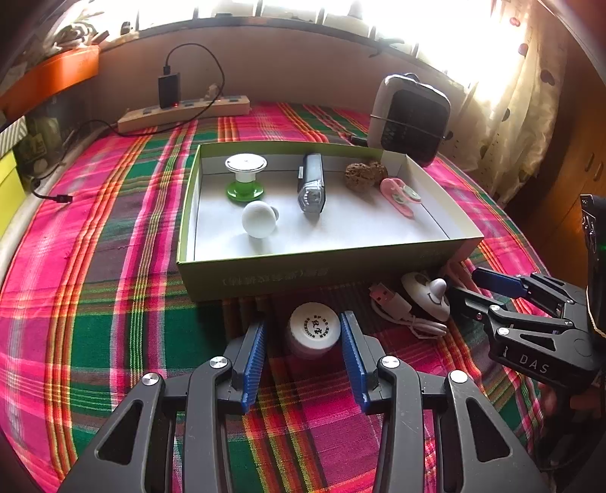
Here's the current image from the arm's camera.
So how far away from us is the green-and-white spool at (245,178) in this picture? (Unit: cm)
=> approx. 17.7cm
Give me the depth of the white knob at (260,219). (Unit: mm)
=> approx. 150mm
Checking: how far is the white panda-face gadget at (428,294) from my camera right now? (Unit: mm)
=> approx. 132mm
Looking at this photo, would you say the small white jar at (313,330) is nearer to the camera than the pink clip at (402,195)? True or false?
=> true
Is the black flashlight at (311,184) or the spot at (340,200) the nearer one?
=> the black flashlight at (311,184)
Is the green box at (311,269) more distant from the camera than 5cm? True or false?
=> true
